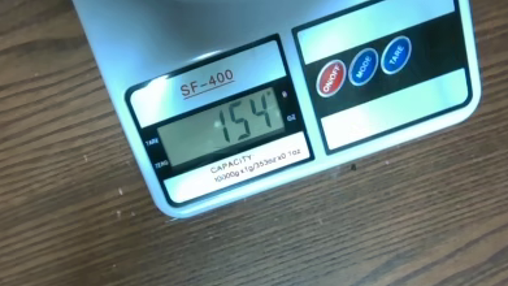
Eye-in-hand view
> Compute the norm of the vector from the display at x=244, y=118 to the scale at x=273, y=79. Measure in millimeters. Roughly is fine. Number only.
20
> How much does the display at x=244, y=118 measure along its longest side? Measure in millimeters. Roughly is fine. Number only.
52
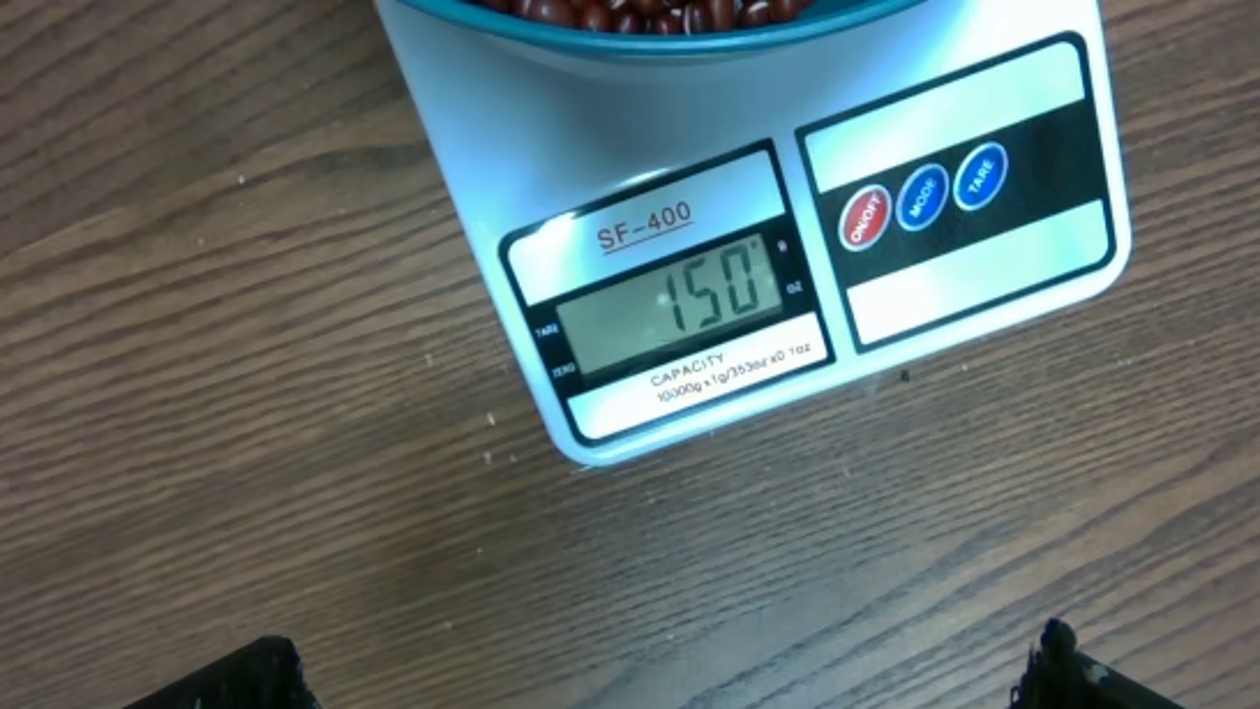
> Compute the norm of the vector from the display at x=707, y=292 to the scale at x=762, y=220. Measure in millimeters. Roughly is fine. Number only.
21
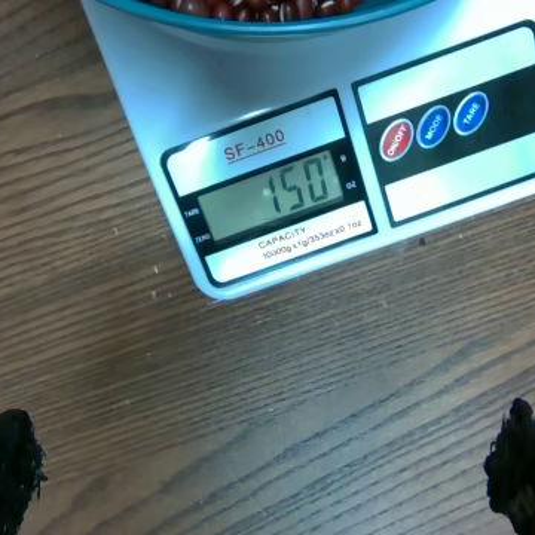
> Compute the norm of the vector from the scale at x=330, y=141 to the display at x=294, y=187. Measure in millimeters. Roughly is fine. Number only.
21
